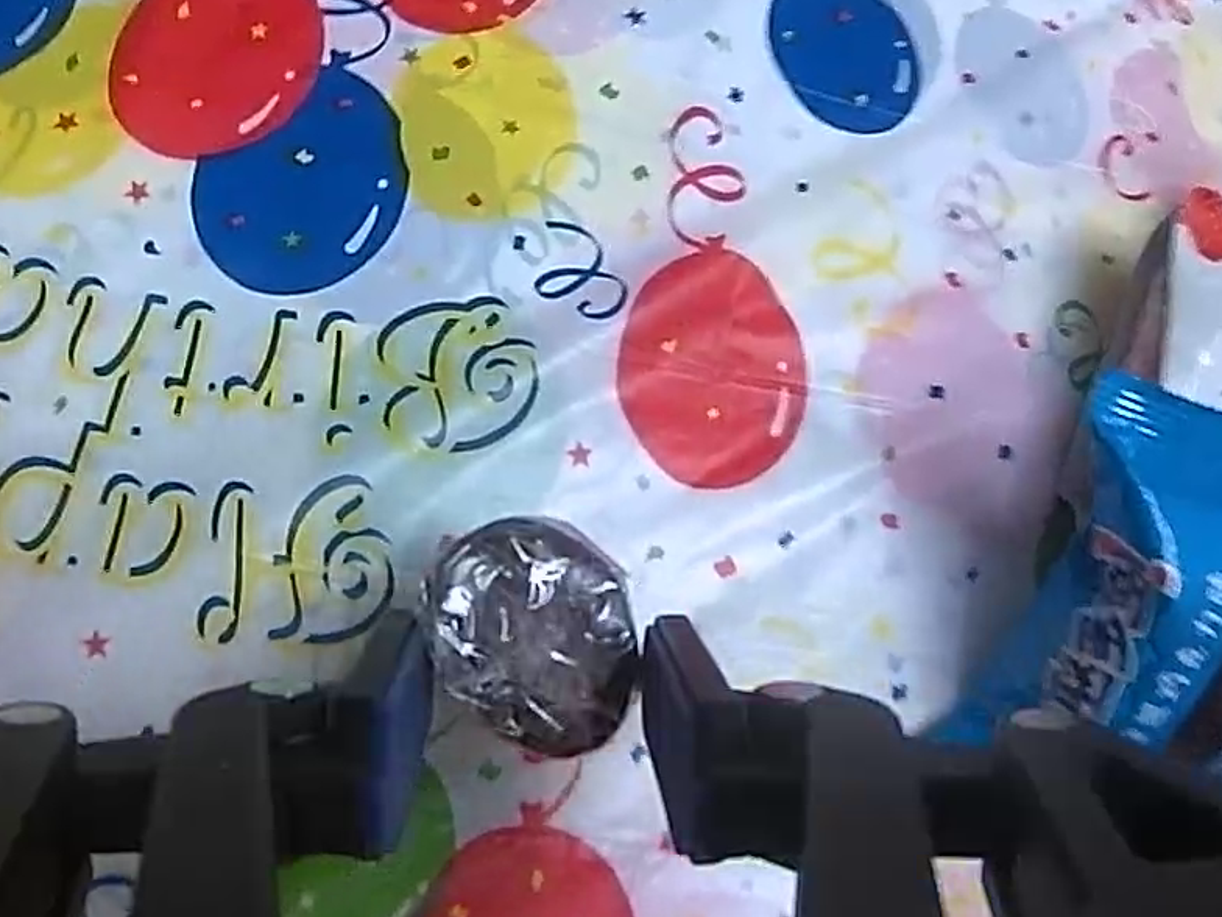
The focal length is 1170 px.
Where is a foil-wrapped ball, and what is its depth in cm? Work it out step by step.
Position in the image: (529, 605)
Edges: (531, 516), (531, 749)
Size in the image = 749 − 516 = 233 px
Physical size ≈ 3.1 cm
Depth = focal length × physical size / size in the image = 1170 × 3.1 / 233 = 15.6 cm
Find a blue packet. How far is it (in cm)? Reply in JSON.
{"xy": [1186, 599], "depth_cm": 16.5}
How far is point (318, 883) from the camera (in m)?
0.178
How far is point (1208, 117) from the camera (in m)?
0.269
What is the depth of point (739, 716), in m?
0.112
